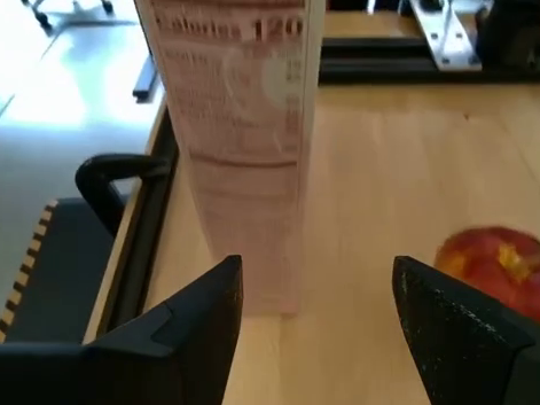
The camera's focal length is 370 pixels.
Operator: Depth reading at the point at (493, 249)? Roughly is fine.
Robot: 0.20 meters
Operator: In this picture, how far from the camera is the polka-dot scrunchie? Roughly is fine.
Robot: I can't spot any polka-dot scrunchie.
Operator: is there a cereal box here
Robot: yes
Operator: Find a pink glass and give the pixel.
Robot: The camera can't see the pink glass from here.
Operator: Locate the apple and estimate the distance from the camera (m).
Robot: (506, 271), 0.19 meters
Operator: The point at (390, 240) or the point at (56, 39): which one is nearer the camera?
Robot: the point at (390, 240)
